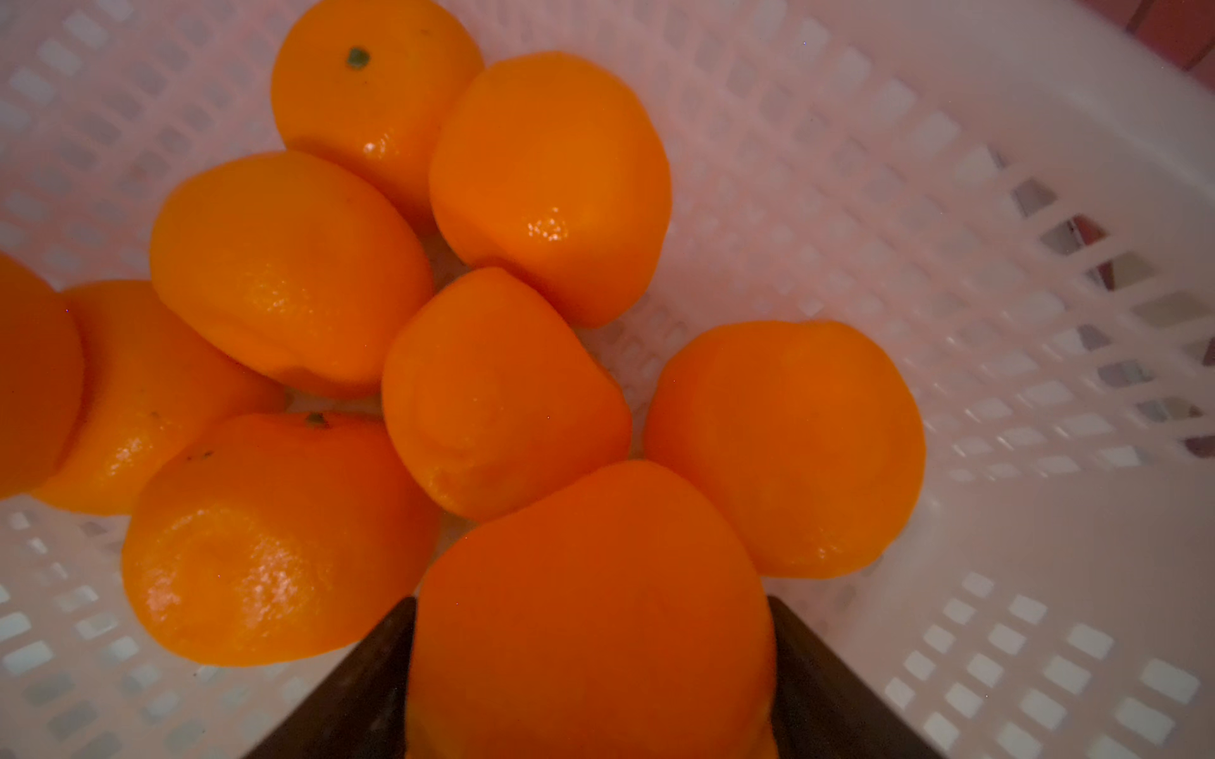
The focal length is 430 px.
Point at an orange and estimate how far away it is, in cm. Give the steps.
Position in the image: (591, 539)
Opposite edges: (417, 610), (769, 610)
Size in the image = 769 - 417 = 352 px
Real size ≈ 6.5 cm
Distance = focal length * real size / size in the image = 430 * 6.5 / 352 = 7.9 cm
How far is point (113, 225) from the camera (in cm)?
15.3
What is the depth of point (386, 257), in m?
0.129
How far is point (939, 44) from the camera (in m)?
0.075
